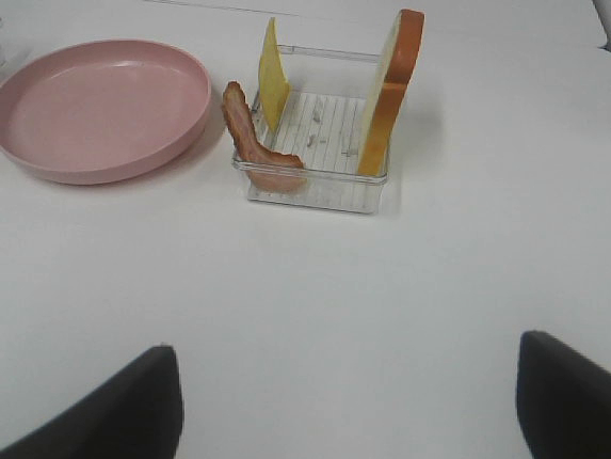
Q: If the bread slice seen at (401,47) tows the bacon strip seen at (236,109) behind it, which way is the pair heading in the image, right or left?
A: right
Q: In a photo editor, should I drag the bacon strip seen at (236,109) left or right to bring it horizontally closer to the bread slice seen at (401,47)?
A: right
